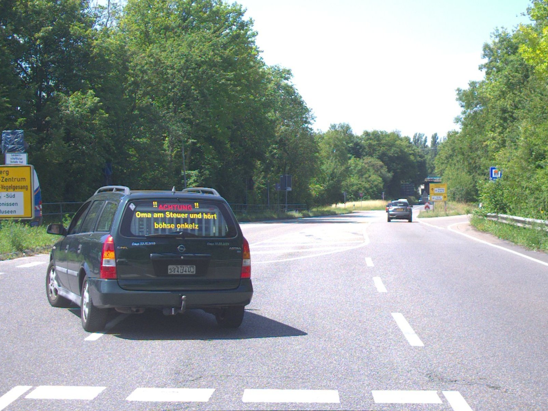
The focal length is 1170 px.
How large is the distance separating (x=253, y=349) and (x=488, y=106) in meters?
60.7

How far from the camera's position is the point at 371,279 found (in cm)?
1948

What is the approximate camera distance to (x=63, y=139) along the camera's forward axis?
5620 centimetres

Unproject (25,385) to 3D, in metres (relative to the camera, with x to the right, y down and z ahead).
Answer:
(-1.86, 1.34, 8.84)

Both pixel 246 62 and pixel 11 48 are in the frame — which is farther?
pixel 246 62

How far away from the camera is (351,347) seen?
11.2 m

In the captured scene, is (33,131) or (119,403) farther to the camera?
(33,131)

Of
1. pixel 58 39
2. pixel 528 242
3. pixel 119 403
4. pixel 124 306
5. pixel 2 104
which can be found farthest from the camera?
pixel 58 39

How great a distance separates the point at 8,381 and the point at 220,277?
2.94 meters

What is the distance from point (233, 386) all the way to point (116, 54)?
54.1 m

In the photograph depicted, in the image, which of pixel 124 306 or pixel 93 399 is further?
pixel 124 306

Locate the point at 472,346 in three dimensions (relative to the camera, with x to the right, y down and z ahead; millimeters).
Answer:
(1905, 1345, 11217)

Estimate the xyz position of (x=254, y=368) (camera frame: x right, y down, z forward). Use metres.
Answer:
(-0.16, 1.36, 9.86)

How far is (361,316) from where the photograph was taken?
1390 cm

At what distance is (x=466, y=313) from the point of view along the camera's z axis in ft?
46.4

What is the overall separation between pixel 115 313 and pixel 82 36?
52010 millimetres

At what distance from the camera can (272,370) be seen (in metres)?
9.90

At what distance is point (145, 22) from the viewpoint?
76.0 m

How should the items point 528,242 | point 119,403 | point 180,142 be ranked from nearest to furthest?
point 119,403 < point 528,242 < point 180,142

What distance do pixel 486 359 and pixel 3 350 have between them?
14.4 ft

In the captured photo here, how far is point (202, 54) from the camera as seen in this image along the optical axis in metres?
70.2

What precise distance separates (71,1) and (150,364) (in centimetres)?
5552

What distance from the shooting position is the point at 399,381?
30.3ft
